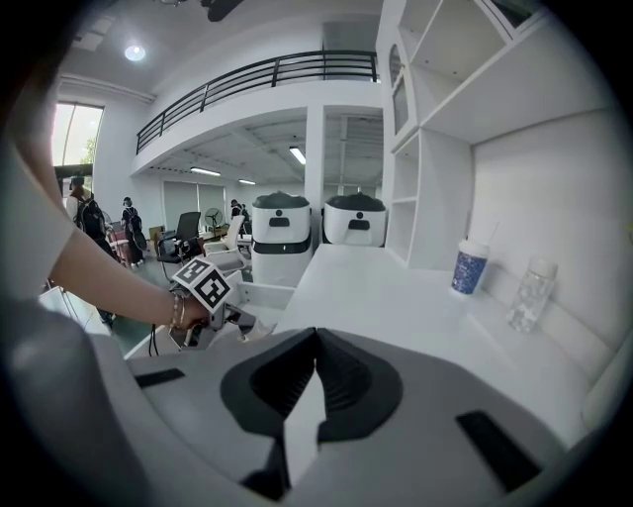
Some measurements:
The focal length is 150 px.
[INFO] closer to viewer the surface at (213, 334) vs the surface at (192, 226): the surface at (213, 334)
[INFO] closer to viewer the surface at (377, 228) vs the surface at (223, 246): the surface at (377, 228)
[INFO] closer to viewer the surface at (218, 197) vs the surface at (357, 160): the surface at (357, 160)
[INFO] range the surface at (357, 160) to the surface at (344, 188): 89 centimeters
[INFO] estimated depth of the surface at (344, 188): 418 centimeters
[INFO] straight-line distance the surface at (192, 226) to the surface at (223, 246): 67 centimeters
